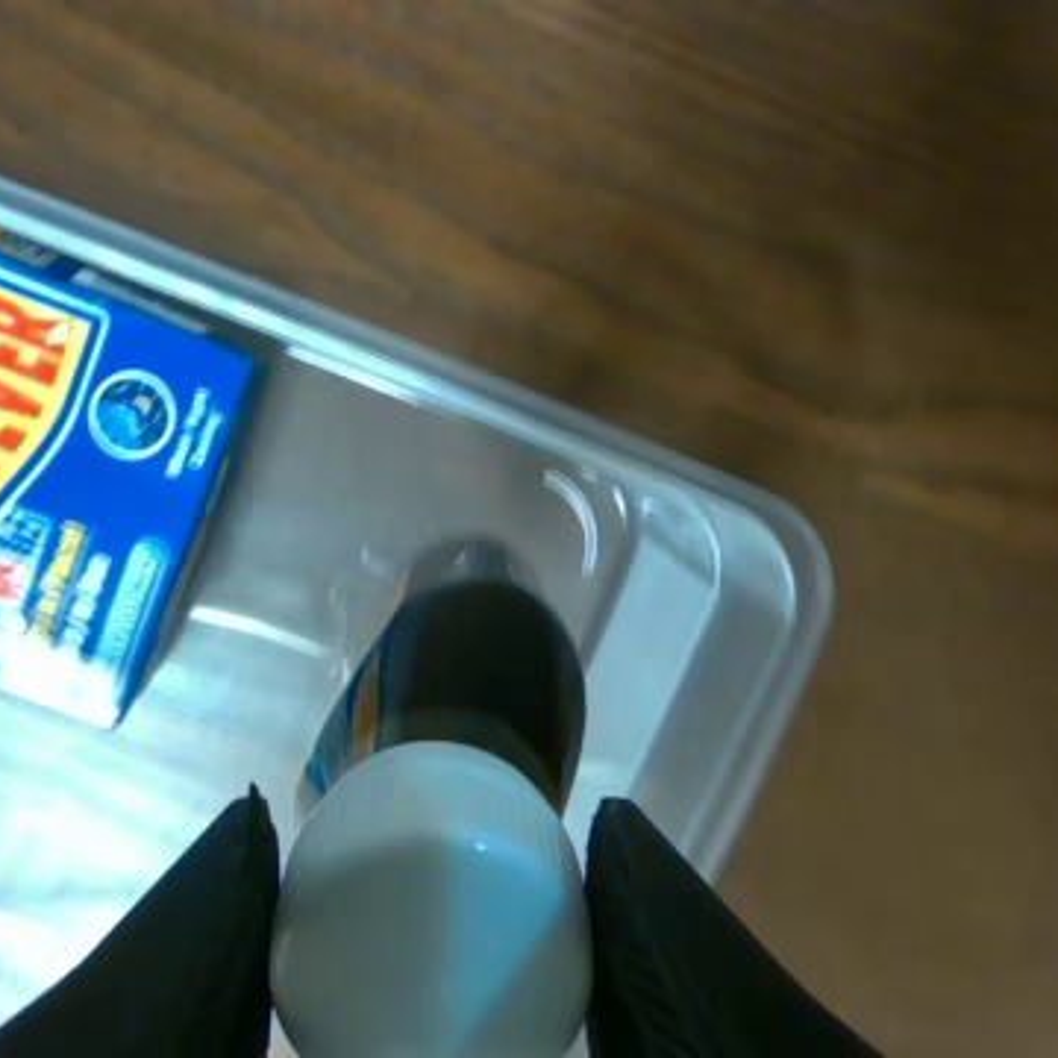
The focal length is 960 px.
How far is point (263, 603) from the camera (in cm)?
27.2
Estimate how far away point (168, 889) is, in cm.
7.2
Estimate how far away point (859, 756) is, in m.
0.286
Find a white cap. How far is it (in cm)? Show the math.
Location: (430, 938)
Endpoints: (280, 899), (580, 899)
Size in the image = 580 - 280 = 300 px
Real size ≈ 2.6 cm
Distance from the camera = focal length × real size / size in the image = 960 × 2.6 / 300 = 8.3 cm
